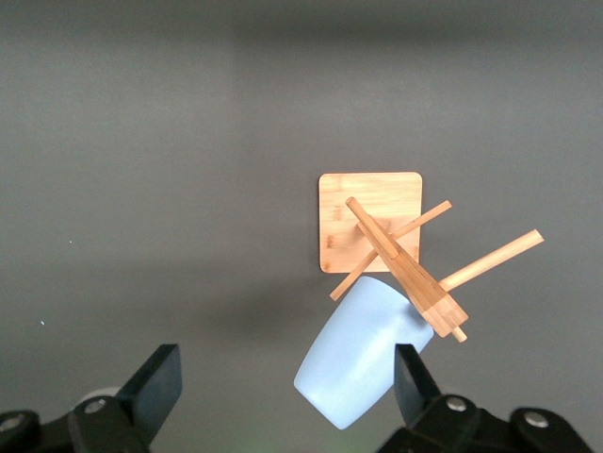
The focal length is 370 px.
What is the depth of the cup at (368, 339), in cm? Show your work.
Actual size ≈ 10.8 cm
Edge pixels: (314, 405), (404, 297)
Apparent size = √((404 − 314)² + (405 − 297)²) = 141 px
Depth = focal length × actual size ÷ apparent size = 370 × 10.8 ÷ 141 = 28.3 cm
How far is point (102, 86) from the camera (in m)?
0.546
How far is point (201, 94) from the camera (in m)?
0.550
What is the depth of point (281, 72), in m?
0.545
